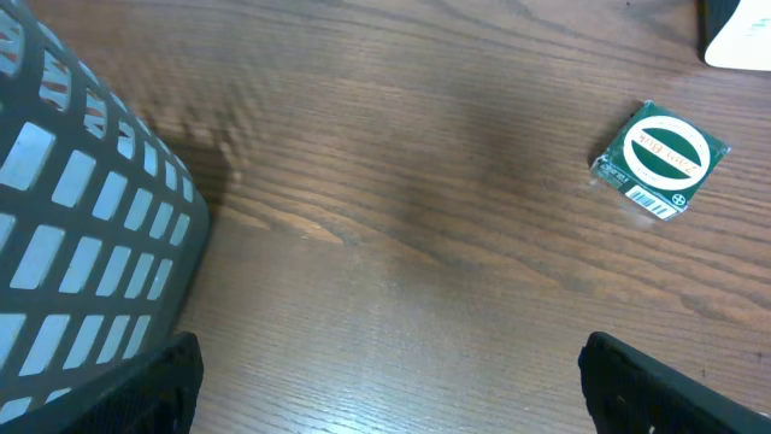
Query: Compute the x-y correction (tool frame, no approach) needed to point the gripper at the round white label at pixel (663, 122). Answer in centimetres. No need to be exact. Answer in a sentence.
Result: To point right at the round white label at pixel (663, 122), I need to shift 20 cm to the right and 1 cm up.
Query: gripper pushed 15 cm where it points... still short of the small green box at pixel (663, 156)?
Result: yes
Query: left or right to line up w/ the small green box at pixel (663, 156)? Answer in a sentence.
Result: The lateral correction needed for the small green box at pixel (663, 156) is to the right.
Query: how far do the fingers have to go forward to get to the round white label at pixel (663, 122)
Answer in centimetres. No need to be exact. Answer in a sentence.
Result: Looking down the gripper's axis, the fingertips are behind the round white label at pixel (663, 122) by 21 cm.
